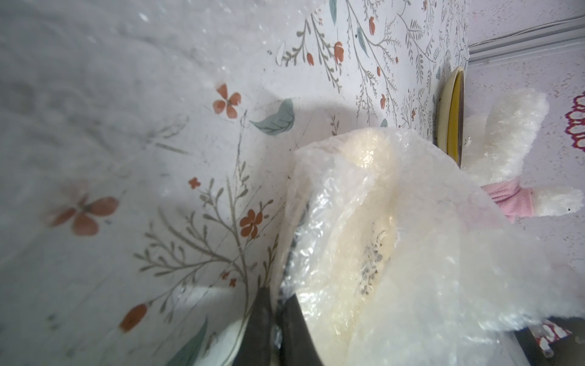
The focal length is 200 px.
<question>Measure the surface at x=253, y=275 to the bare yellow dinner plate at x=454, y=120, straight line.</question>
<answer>~40.0 cm</answer>
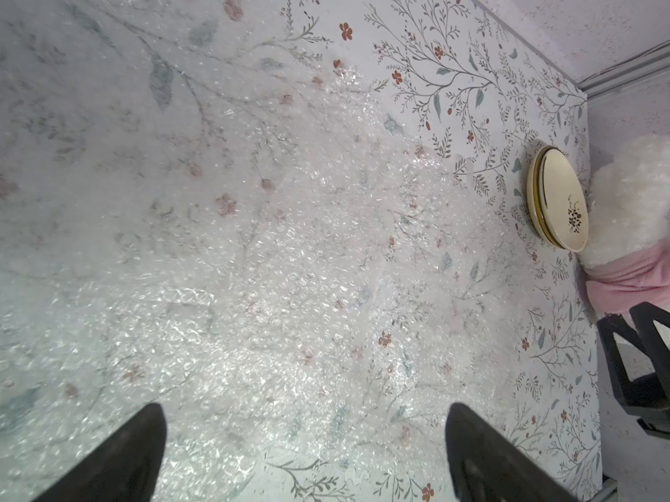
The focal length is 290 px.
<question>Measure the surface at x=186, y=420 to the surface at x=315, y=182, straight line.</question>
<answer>~19.6 cm</answer>
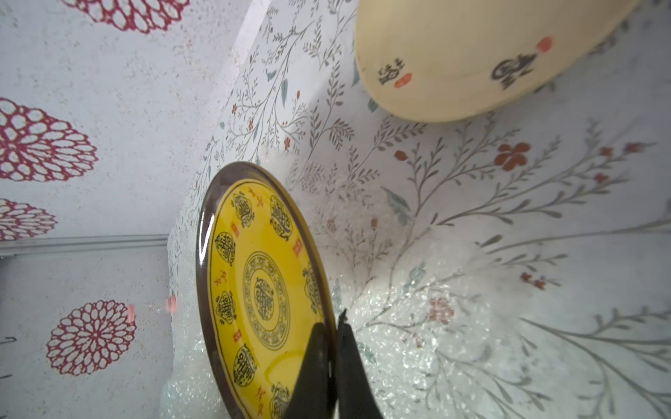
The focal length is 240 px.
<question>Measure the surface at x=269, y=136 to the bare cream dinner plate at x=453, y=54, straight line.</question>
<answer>~22.6 cm</answer>
